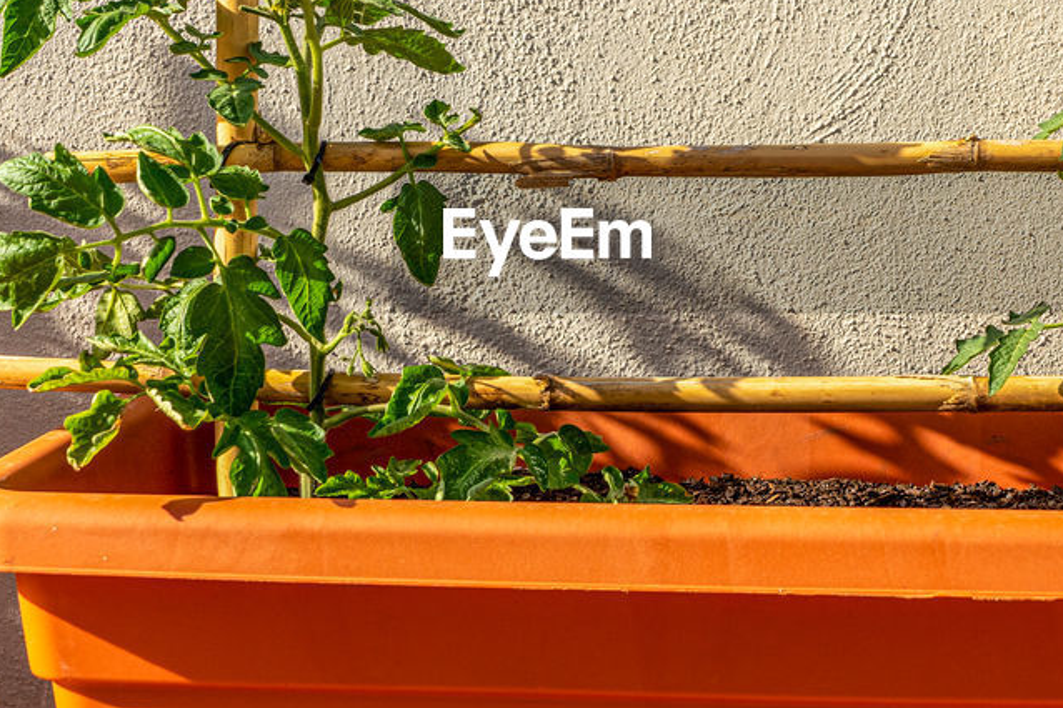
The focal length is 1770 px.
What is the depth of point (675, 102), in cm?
112.6
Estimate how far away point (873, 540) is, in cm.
74.2
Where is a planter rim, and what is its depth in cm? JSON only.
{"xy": [863, 543], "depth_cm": 74.2}
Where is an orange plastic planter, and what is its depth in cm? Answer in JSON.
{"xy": [817, 692], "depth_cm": 77.1}
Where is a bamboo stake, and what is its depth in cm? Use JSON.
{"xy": [818, 392], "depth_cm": 90.2}
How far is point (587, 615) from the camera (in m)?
0.769
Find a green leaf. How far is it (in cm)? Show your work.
Position in the image: (230, 330)
Edge pixels: (229, 412), (232, 259)
Size in pixels = √((232 - 229)² + (412 - 259)²) = 153 px
True size ≈ 6.9 cm
Depth = focal length × true size / size in pixels = 1770 × 6.9 / 153 = 79.8 cm
